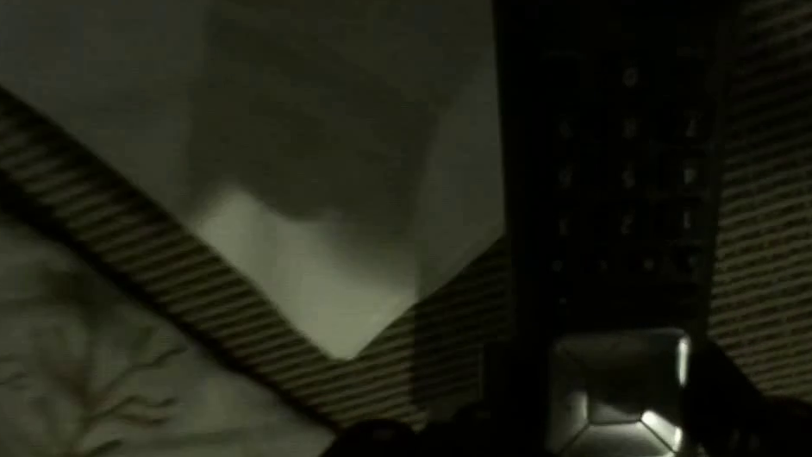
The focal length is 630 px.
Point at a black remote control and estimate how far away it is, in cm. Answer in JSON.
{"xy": [611, 57], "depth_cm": 12.9}
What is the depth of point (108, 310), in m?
0.219
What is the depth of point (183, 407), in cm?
22.5
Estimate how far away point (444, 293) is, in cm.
22.1
